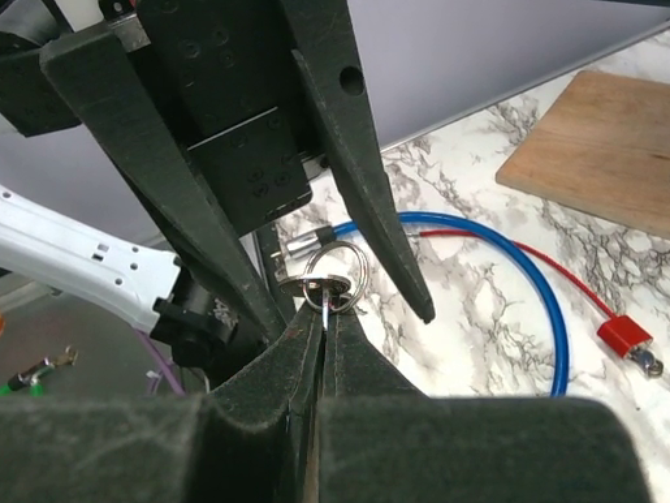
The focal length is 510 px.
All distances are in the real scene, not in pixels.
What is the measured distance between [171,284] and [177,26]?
0.331 m

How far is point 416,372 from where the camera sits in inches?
19.59

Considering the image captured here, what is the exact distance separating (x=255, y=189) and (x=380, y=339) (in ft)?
1.179

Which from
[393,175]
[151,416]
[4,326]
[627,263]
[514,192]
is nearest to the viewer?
[151,416]

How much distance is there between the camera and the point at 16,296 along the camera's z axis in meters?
0.770

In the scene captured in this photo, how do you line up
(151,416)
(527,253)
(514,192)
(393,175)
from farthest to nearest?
1. (393,175)
2. (514,192)
3. (527,253)
4. (151,416)

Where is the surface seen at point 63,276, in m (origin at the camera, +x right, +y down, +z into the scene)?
(-0.224, 0.021, 0.425)

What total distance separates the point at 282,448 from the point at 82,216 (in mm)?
757

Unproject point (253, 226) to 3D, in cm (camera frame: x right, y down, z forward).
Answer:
(-3.4, -1.1, 21.5)

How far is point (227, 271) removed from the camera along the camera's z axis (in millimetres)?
157

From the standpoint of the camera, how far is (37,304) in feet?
2.452

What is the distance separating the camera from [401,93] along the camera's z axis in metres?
0.717

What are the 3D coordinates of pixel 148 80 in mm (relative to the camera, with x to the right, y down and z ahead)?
(-57, -53, 157)

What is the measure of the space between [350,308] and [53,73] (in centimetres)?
10.0

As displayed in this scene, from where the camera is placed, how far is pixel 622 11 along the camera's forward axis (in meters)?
0.713

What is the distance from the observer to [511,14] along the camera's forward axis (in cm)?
67.5

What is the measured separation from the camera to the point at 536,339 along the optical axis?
0.479 m

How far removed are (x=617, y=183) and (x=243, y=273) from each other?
51.7cm

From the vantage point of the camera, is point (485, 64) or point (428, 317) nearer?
point (428, 317)

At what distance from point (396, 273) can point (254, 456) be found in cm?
12.9

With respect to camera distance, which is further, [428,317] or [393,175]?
[393,175]

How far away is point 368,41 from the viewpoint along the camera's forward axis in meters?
0.651

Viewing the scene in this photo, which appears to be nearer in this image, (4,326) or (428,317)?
(428,317)
